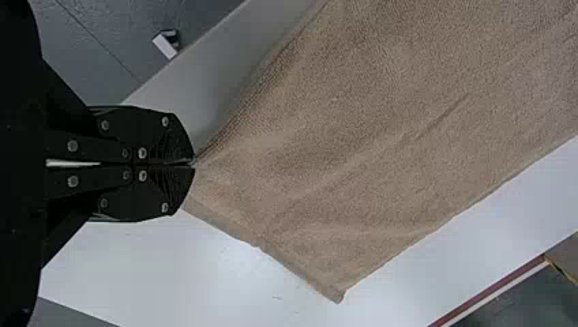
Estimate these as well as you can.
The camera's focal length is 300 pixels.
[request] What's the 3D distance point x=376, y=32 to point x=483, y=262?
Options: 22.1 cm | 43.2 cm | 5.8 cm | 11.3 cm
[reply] 43.2 cm
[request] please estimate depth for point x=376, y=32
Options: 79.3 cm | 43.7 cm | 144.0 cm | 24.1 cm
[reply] 24.1 cm
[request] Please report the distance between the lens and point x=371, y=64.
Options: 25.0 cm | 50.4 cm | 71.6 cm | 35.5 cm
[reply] 25.0 cm
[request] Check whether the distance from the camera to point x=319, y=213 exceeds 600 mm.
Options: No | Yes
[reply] No
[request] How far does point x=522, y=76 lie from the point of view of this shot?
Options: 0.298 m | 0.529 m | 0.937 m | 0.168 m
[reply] 0.298 m
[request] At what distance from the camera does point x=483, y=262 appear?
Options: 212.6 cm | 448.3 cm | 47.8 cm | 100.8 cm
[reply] 47.8 cm
